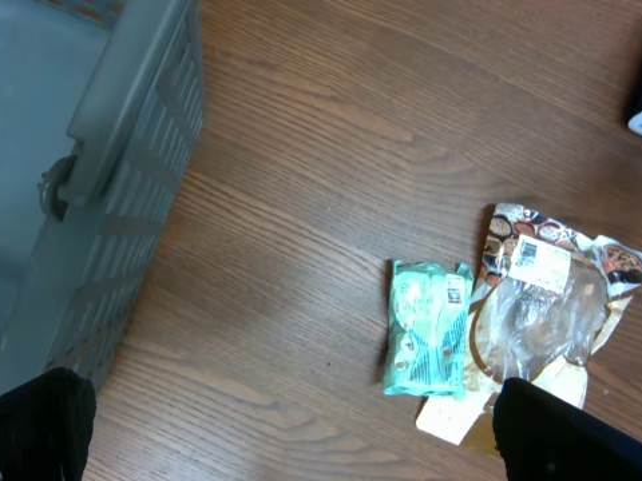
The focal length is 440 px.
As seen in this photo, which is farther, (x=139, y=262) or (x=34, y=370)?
(x=139, y=262)

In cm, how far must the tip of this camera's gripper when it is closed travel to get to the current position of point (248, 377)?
32.6

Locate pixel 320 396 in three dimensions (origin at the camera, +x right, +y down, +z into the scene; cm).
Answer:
(-0.1, 14.6, 40.8)

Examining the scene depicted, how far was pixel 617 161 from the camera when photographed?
1.463 ft

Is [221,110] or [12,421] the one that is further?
[221,110]

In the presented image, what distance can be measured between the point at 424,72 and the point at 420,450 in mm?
362

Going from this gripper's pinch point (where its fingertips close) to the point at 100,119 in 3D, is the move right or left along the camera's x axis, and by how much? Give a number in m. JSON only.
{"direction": "left", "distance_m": 0.062}

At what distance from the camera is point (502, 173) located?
0.432 meters

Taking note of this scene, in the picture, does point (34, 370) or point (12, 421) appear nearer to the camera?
point (12, 421)

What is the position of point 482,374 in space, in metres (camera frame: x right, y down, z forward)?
(0.144, 0.121, 0.400)

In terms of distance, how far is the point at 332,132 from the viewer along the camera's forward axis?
0.414 meters

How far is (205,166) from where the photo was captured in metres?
0.400

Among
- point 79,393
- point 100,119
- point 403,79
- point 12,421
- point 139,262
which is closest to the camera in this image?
point 12,421

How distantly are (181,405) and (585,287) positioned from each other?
383 millimetres

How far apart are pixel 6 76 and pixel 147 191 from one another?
0.229 m

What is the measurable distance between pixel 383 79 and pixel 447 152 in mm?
94

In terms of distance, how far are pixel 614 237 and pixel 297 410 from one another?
0.351 metres

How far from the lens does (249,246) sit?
0.403 metres

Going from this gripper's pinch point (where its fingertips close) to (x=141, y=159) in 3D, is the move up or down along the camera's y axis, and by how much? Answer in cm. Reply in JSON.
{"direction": "up", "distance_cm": 7.6}

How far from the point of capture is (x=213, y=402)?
0.397 m

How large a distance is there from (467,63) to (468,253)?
184 millimetres

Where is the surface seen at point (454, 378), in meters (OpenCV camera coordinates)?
(0.116, 0.122, 0.390)

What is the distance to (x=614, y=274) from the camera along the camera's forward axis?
41.4 centimetres

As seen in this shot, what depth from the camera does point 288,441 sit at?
40.4cm

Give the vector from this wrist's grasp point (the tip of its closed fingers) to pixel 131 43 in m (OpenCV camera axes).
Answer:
(-0.053, -0.098, 0.040)

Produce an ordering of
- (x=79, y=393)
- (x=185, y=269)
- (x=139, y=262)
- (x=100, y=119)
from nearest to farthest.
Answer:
1. (x=79, y=393)
2. (x=100, y=119)
3. (x=139, y=262)
4. (x=185, y=269)

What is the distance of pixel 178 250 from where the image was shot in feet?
1.299
